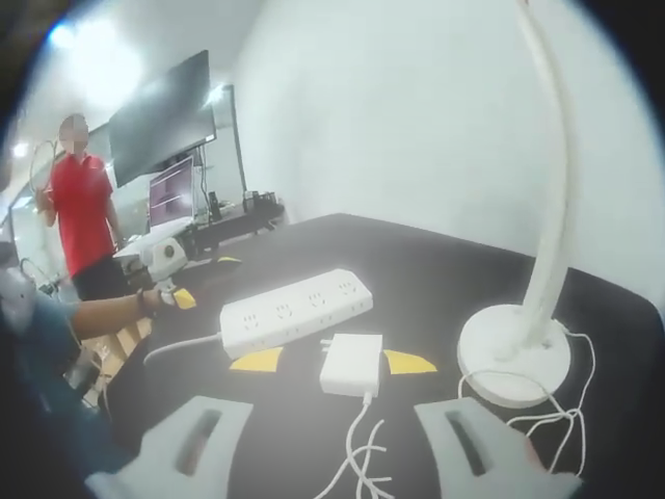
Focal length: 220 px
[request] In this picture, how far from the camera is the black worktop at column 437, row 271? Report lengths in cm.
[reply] The black worktop at column 437, row 271 sits about 35.6 cm away.
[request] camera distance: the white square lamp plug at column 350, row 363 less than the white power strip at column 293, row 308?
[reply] yes
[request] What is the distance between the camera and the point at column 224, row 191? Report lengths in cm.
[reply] Around 243.4 cm.
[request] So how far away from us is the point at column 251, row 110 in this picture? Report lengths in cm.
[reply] Maybe 158.5 cm.
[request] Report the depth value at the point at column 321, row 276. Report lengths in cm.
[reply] Looks like 33.6 cm.
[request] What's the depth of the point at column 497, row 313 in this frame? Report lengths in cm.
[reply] It's 20.6 cm away.
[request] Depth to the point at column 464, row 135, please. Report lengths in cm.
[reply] The point at column 464, row 135 sits about 40.0 cm away.
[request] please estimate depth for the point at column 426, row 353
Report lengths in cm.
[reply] 20.1 cm, roughly.
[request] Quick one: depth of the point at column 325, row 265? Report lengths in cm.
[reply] Roughly 44.5 cm.
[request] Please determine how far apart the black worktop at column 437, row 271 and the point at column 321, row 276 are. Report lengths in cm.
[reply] I get 20.3 cm.
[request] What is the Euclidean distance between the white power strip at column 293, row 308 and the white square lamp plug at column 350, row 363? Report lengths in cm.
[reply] 11.5 cm or so.
